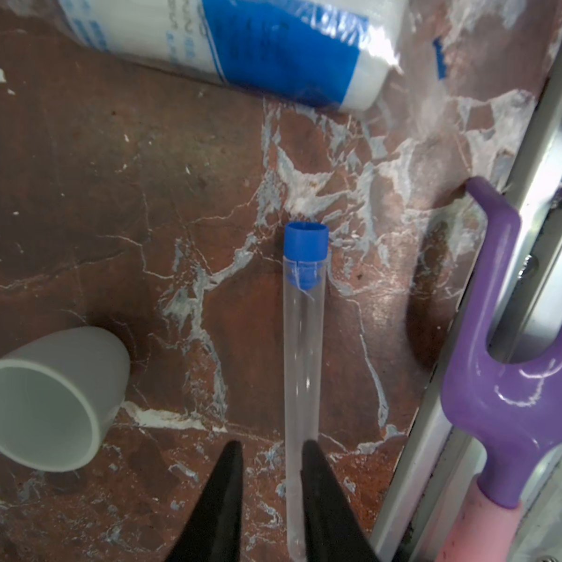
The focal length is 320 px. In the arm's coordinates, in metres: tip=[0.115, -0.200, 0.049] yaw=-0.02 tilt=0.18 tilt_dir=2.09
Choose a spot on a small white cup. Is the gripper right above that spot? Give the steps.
Small white cup: pixel (44, 404)
Going straight down, the gripper lands at: (280, 371)
Gap right in the image: about -0.087 m
Gap up in the image: about -0.001 m
Image right, in the arm's axes = (cos(yaw), sin(yaw)) = (cos(-0.02), sin(-0.02)) = (1.000, -0.020)
Image up, in the arm's axes = (-sin(yaw), cos(yaw)) = (0.020, 1.000)
Move = gap right * image right + gap up * image up = -0.087 * (1.000, -0.020) + (-0.001) * (0.020, 1.000) = (-0.087, 0.001) m
Target = tip + move = (0.115, -0.200) + (-0.087, 0.001) = (0.028, -0.199) m
Length of the move = sqrt((-0.087)^2 + 0.001^2) = 0.087 m
Lined up (within 0.02 m)? 0.087 >= 0.02, so no
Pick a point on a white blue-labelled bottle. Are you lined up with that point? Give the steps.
White blue-labelled bottle: pixel (239, 43)
Going straight down, the gripper lands at: (280, 371)
Gap right in the image: about -0.008 m
Gap up in the image: about 0.104 m
Image right, in the arm's axes = (cos(yaw), sin(yaw)) = (cos(-0.02), sin(-0.02)) = (1.000, -0.020)
Image up, in the arm's axes = (-sin(yaw), cos(yaw)) = (0.020, 1.000)
Move = gap right * image right + gap up * image up = -0.008 * (1.000, -0.020) + 0.104 * (0.020, 1.000) = (-0.006, 0.104) m
Target = tip + move = (0.115, -0.200) + (-0.006, 0.104) = (0.109, -0.096) m
Length of the move = sqrt((-0.006)^2 + 0.104^2) = 0.104 m
Lined up (within 0.02 m)? 0.104 >= 0.02, so no
